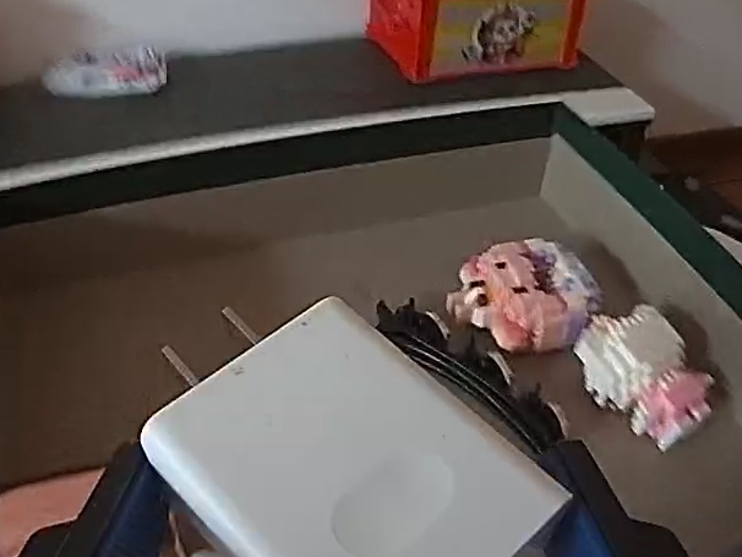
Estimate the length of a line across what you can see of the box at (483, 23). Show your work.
Actual size: about 36.7 cm
Endpoints: (368, 15), (581, 30)
Size in pixels = sqrt((581 - 368)^2 + (30 - 15)^2) = 214 px
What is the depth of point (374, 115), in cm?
107.3
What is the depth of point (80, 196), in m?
0.295
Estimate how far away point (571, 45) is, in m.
1.228
